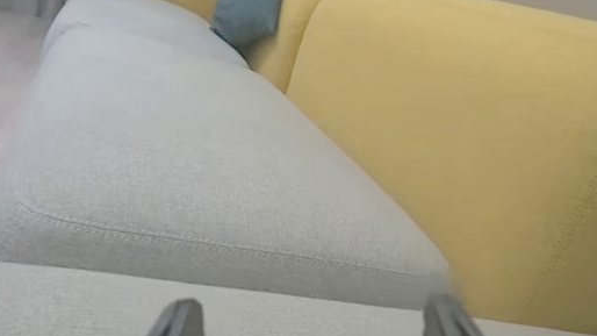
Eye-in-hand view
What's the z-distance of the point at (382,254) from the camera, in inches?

About 26.6 in from the camera.

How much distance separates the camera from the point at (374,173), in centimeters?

About 106.6 cm.

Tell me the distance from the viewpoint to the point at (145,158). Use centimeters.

Looks like 66.1 cm.

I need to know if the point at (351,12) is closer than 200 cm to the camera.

Yep.

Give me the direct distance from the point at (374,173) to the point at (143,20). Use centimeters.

I get 105.5 cm.

